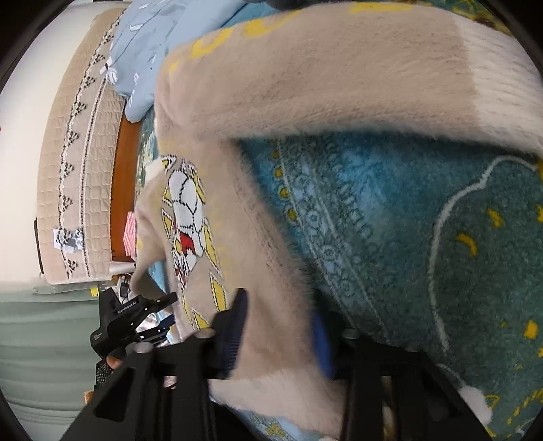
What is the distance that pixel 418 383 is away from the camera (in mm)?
48

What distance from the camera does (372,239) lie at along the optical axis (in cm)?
9.4

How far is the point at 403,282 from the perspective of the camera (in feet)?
0.270

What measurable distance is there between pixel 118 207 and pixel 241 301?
3.391ft

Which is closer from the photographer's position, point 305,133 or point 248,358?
point 305,133

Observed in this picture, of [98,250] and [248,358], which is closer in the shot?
[248,358]

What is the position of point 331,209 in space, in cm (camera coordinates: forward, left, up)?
(11.0, -3.1, 1.6)

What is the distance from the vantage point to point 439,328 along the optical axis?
0.217 ft

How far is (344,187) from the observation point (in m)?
0.103

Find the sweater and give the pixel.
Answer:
(272, 271)

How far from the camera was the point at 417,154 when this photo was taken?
7.2 centimetres

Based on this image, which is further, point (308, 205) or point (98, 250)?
point (98, 250)

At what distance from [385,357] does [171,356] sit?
0.085 meters

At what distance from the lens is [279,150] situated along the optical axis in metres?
0.137

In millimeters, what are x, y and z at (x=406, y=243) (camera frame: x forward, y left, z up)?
(81, -59, -2)

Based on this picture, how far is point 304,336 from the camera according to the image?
0.116 meters

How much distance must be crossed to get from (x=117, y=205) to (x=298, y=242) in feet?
3.431

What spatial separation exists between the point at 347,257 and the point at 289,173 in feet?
0.212
